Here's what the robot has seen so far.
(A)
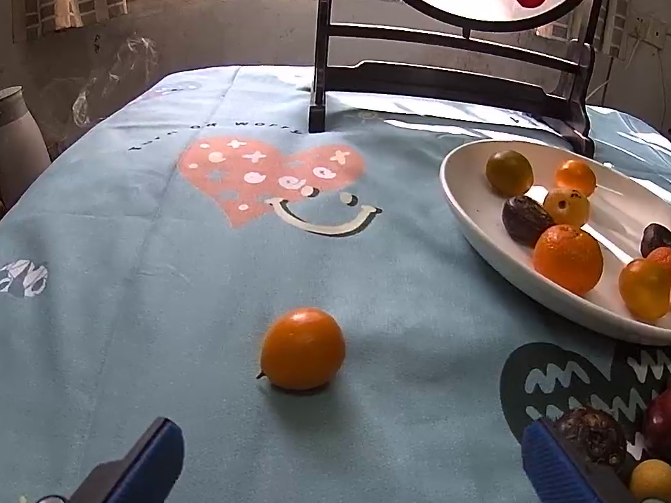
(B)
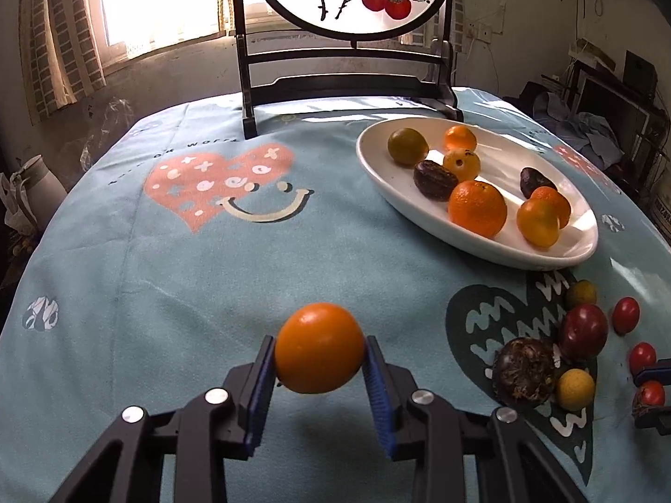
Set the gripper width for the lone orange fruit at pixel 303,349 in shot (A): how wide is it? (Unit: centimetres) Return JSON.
{"result_cm": 3.8}

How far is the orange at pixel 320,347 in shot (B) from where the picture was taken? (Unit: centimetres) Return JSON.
{"result_cm": 10.3}

